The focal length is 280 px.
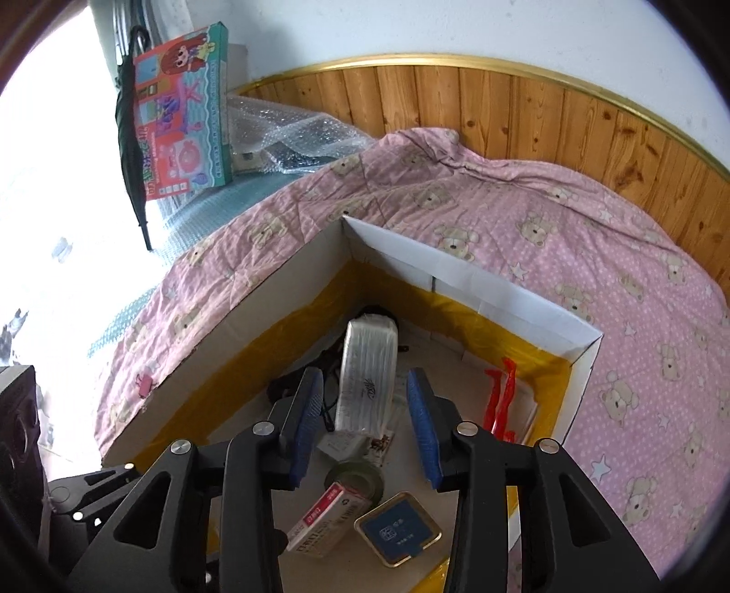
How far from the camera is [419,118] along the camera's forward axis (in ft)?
1.53

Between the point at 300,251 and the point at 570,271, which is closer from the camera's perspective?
the point at 300,251

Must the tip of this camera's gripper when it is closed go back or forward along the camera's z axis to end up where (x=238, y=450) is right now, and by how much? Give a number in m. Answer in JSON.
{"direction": "back", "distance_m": 0.065}

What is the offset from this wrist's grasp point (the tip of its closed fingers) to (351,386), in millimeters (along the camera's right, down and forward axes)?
(-6, 5, 4)

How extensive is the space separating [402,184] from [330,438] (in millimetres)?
404

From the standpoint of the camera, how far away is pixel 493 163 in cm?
42.1

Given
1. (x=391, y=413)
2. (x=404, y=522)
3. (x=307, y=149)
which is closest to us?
(x=404, y=522)

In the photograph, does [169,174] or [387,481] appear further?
[169,174]

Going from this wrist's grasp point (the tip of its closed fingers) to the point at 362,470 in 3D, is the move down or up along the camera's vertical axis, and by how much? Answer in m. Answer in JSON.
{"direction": "down", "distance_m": 0.094}

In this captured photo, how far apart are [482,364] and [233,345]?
21.5cm

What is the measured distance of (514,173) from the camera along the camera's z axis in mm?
386

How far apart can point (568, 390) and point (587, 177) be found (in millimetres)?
388

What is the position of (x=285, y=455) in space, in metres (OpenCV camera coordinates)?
(-0.021, 0.043, 0.069)

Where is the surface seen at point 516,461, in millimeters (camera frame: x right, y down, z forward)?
(45, 47, 63)

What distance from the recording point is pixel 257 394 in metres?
0.24

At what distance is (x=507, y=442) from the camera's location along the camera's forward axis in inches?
2.82

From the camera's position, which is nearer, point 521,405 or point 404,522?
point 404,522

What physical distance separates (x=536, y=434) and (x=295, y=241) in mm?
375

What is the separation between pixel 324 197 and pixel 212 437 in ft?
1.24

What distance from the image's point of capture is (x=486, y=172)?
1.386 feet

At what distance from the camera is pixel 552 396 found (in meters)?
0.17

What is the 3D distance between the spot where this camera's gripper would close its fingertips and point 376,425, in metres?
0.03

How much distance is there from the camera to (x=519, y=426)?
203mm

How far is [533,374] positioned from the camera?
19.9 centimetres

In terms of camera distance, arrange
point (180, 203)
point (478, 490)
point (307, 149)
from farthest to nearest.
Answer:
point (180, 203)
point (307, 149)
point (478, 490)

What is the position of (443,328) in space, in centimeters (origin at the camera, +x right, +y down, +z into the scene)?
(7.4, 2.4, 24.7)

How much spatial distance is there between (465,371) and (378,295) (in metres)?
0.12
